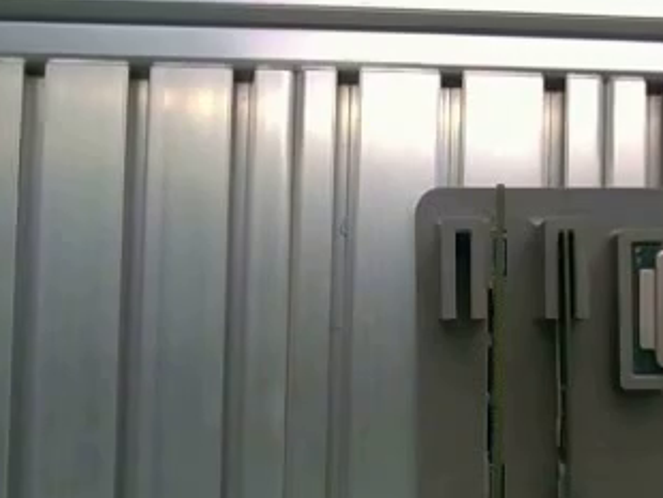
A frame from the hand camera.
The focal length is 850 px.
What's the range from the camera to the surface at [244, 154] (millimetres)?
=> Around 332 mm
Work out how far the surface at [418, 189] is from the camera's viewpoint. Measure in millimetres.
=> Around 319 mm
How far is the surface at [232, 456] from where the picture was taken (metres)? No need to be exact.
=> Around 0.32 m
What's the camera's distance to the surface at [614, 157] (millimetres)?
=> Around 312 mm
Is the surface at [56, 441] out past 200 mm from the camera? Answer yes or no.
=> Yes
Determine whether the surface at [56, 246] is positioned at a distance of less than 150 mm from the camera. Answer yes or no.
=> No
